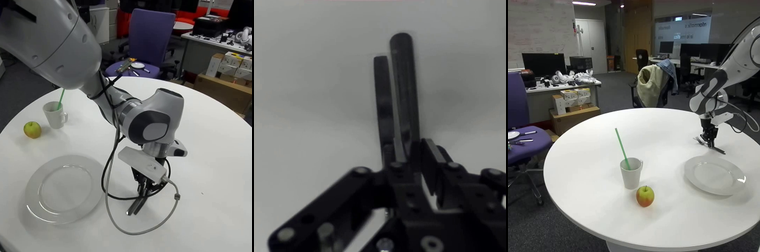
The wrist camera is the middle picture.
(1) In the actual world, the flatter dark handle seen at <384, 91> is how far from the surface at <375, 168>? Round it.
Solution: 6 centimetres
(2) Figure out whether the surface at <302, 239> or the surface at <290, 139> is nearer the camera.
Solution: the surface at <302, 239>
(3) Tell me how far into the scene the flatter dark handle seen at <384, 91> sits, measured from the camera. Round it.
Solution: 17 centimetres
(4) Say how far the surface at <290, 139> is from the surface at <499, 57>. Round it.
Solution: 16 centimetres
(5) Is the surface at <375, 168> at less than 30 centimetres from the camera?
Solution: yes
(6) Given the surface at <499, 57> and the surface at <344, 188>, return the one closer to the camera.
Solution: the surface at <344, 188>
(7) Depth of the surface at <346, 57> from the viewer? Round it.
Solution: 17 centimetres
(8) What's the distance to the surface at <479, 47> from the camera position? Round it.
Solution: 17 centimetres
